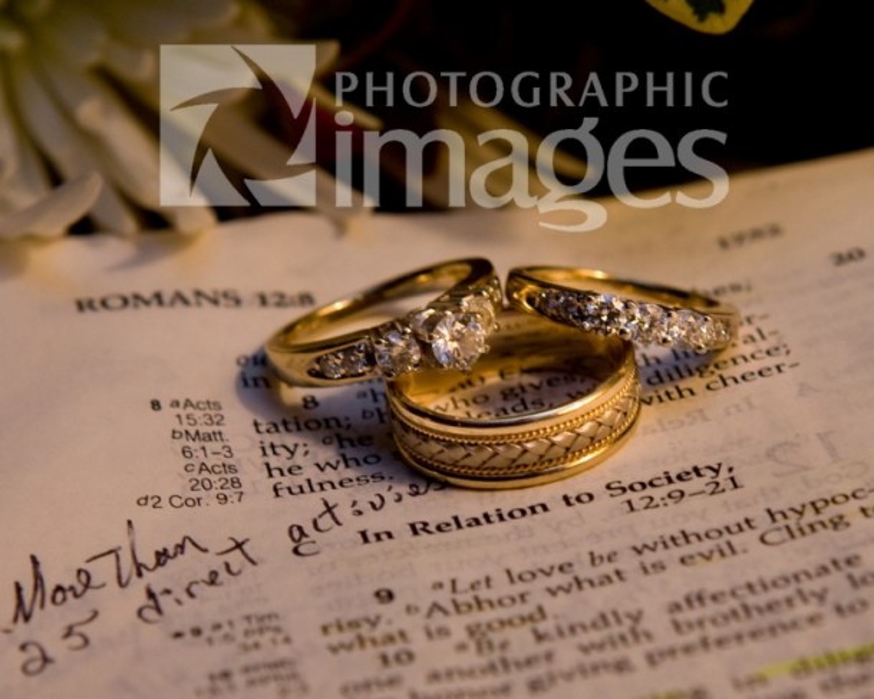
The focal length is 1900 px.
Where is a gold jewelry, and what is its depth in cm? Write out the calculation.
Position in the image: (518, 406)
Endpoints: (395, 438), (636, 378)
Size in the image = √((636 − 395)² + (438 − 378)²) = 248 px
True size ≈ 2.1 cm
Distance = focal length × true size ÷ size in the image = 1900 × 2.1 ÷ 248 = 16.1 cm
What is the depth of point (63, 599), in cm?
14.9
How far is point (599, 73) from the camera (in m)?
0.199
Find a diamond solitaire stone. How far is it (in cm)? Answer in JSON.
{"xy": [458, 340], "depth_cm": 16.3}
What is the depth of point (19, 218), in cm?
17.9
